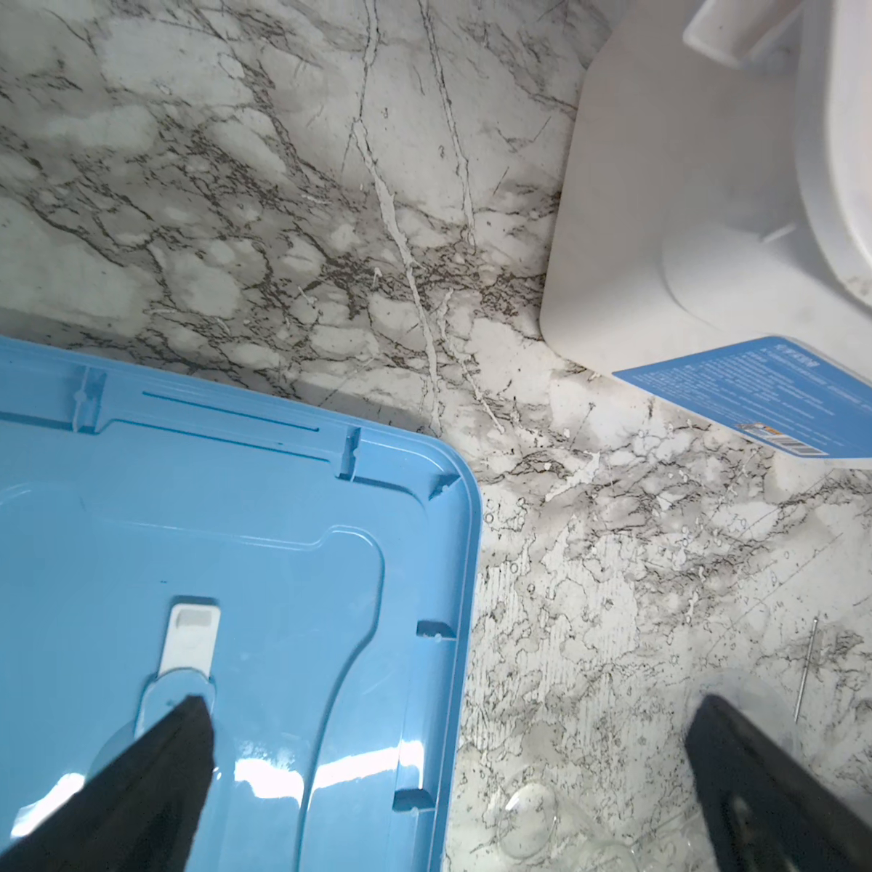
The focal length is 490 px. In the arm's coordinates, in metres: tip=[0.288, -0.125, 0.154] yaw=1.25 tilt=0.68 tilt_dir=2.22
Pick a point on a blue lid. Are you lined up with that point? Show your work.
Blue lid: at (43, 516)
Spot straight below the gripper: (313, 592)
Error right in the picture ≈ -0.100 m
Error up in the picture ≈ 0.035 m
Picture right, in the arm's axes = (cos(yaw), sin(yaw)) = (cos(1.25), sin(1.25)) = (0.315, 0.949)
Picture up, in the arm's axes = (-sin(yaw), cos(yaw)) = (-0.949, 0.315)
Move = error right · picture right + error up · picture up = -0.100 · (0.315, 0.949) + 0.035 · (-0.949, 0.315) = (-0.065, -0.084) m
Goal = tip + move = (0.288, -0.125) + (-0.065, -0.084) = (0.223, -0.209) m
Distance to move = √((-0.065)² + (-0.084)²) = 0.106 m
Lined up (within 0.02 m)? 0.106 ≥ 0.02, so no
